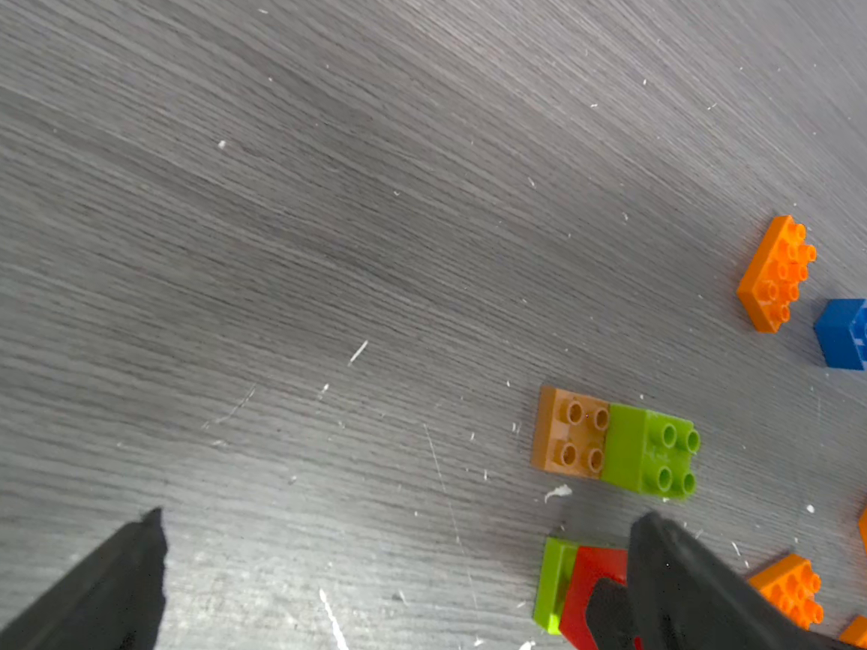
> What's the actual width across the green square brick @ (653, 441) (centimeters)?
3.7cm, roughly.
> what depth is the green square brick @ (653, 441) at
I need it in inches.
About 8.2in from the camera.
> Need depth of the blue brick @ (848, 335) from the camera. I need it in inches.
Around 12.4in.
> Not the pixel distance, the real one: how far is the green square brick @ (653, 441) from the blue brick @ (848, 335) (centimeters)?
roughly 21.2cm
